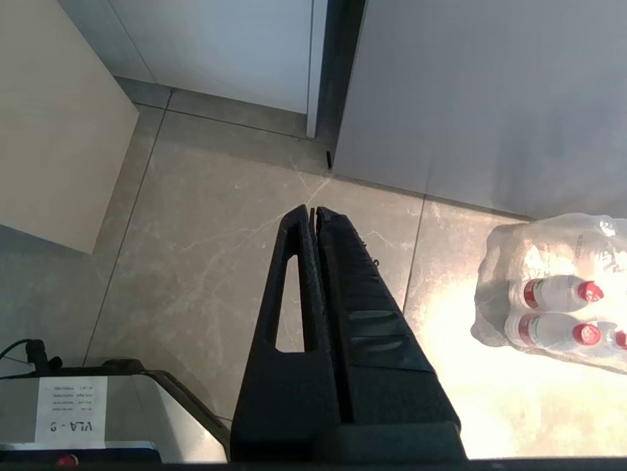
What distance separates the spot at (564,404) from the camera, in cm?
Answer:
I'd estimate 75.6 cm.
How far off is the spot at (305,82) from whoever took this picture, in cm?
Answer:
Depth: 66.2 cm.
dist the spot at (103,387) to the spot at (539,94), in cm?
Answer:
The distance is about 65.4 cm.
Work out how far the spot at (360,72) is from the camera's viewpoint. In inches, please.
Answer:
It's roughly 19.5 in from the lens.
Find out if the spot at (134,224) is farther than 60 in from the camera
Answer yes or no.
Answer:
no
